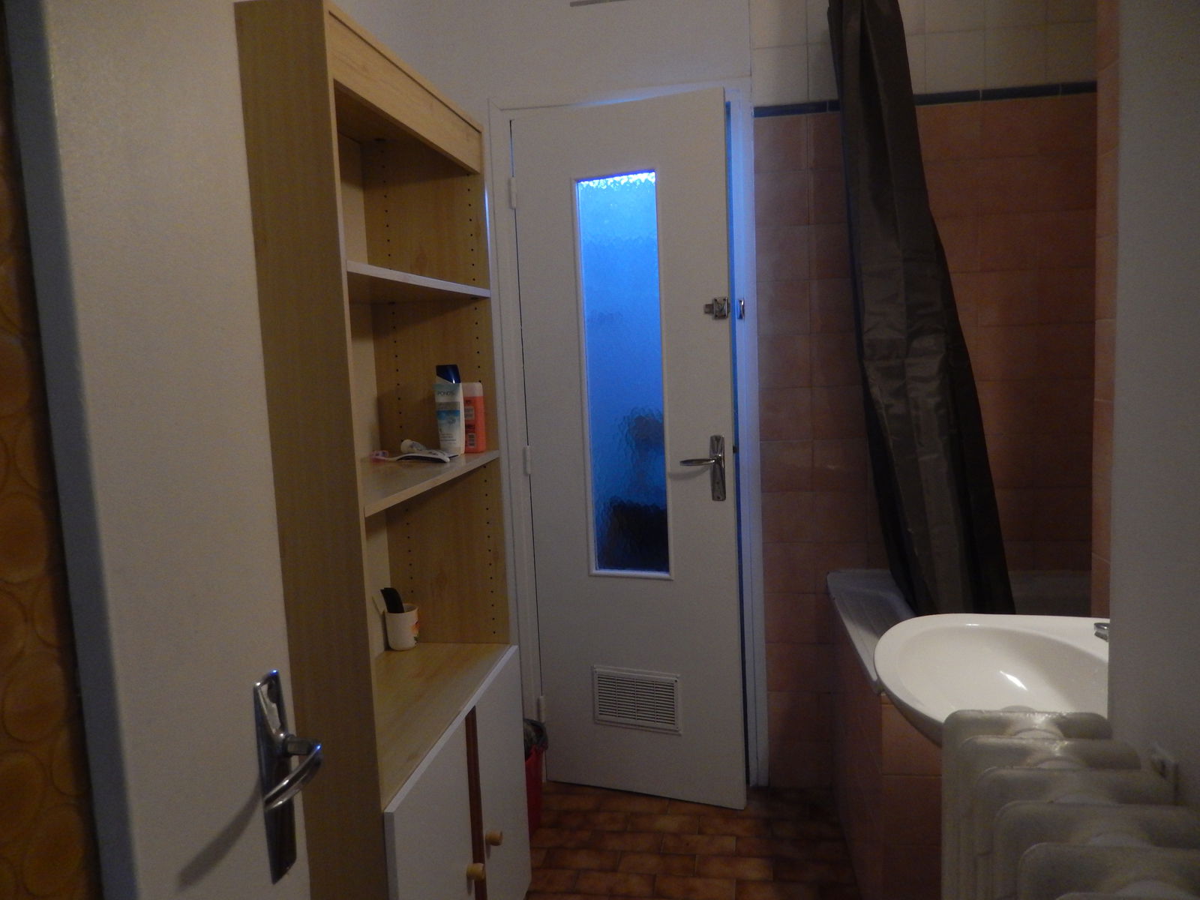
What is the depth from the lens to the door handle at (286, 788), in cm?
74.9
